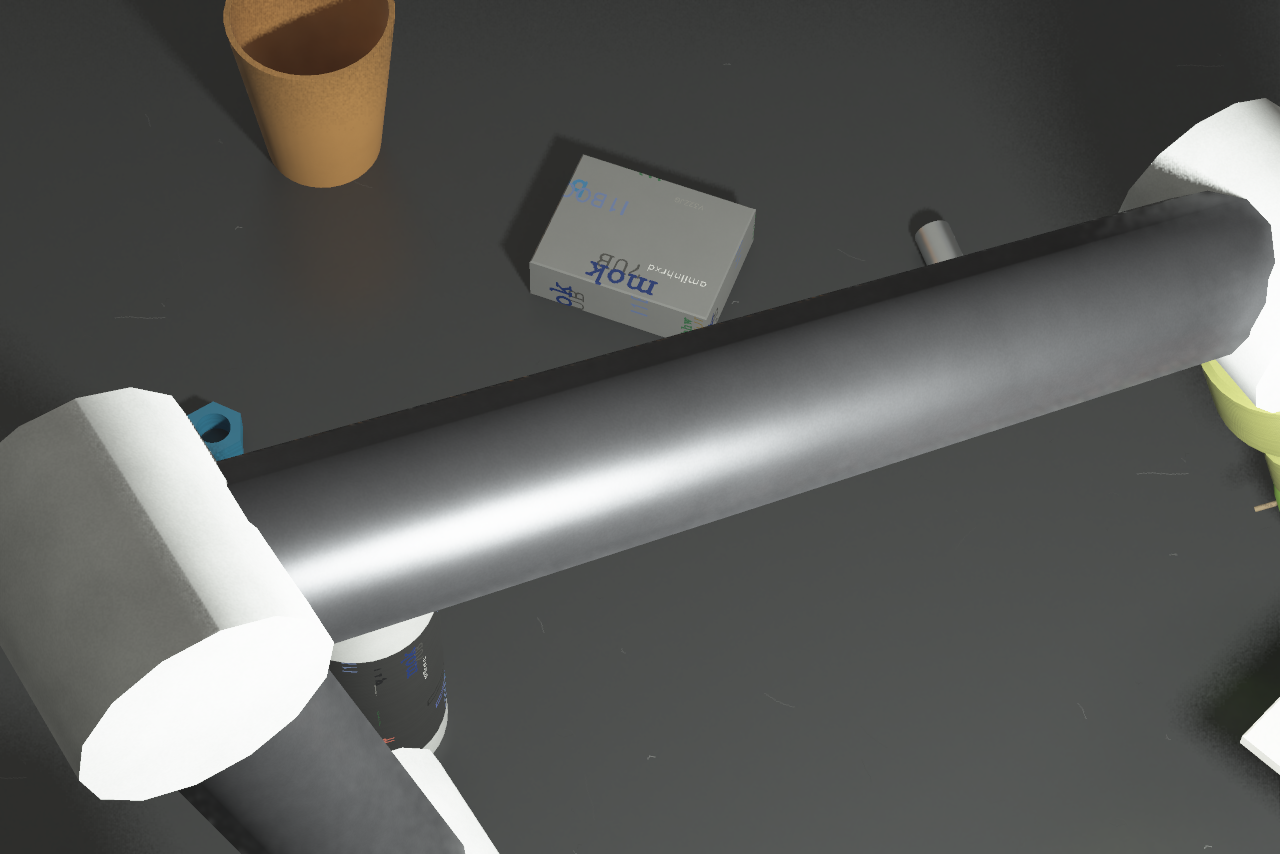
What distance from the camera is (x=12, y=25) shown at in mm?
1577

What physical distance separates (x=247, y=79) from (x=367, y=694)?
339 mm

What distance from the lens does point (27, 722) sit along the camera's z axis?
136.8cm

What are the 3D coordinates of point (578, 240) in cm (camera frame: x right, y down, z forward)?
(-3.0, -9.0, 147.7)

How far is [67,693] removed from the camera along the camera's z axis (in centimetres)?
79.8

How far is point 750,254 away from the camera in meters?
1.509

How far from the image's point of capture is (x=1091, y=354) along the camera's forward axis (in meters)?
1.009

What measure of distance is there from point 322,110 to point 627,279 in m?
0.167

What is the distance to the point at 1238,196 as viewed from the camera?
107.0 centimetres

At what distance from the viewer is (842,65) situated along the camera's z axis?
1.573 m

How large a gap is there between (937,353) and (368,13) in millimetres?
597

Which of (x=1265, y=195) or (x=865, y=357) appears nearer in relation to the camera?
(x=865, y=357)

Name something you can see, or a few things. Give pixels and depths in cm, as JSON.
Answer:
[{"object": "cup", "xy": [321, 109], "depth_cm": 145.7}, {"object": "nut", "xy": [224, 421], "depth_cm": 144.3}]

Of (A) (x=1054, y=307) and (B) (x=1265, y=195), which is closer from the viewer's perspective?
(A) (x=1054, y=307)

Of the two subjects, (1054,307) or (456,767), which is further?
(456,767)

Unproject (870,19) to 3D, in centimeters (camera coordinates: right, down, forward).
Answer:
(12.0, -21.3, 158.9)

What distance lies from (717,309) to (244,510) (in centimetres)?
66.7

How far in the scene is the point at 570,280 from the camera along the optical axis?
1.471 meters
